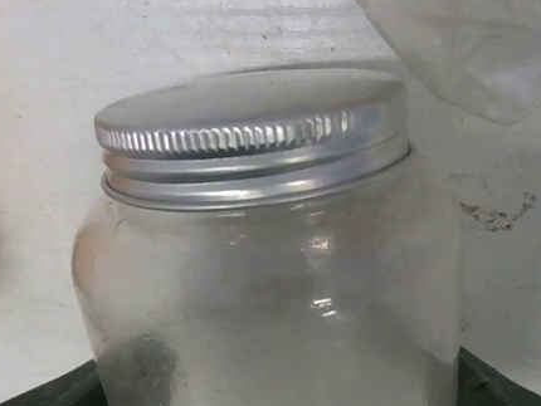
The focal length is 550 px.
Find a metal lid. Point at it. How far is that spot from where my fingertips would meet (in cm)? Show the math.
Where the fingertips would meet: at (299, 347), depth ≈ 14.9 cm
Metal lid: at (256, 137), depth ≈ 10.5 cm
Forward = object depth - fingertip depth = 10.5 - 14.9 = -4.4 cm
Right of the fingertips ≈ -0.7 cm
Down from the fingertips ≈ -4.5 cm
Total distance = √(forward² + right² + down²) = √((-4.4)² + (-0.7)² + (-4.5)²) = 6.3 cm
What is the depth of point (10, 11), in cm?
12.8
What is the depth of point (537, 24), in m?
0.111
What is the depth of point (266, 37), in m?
0.121
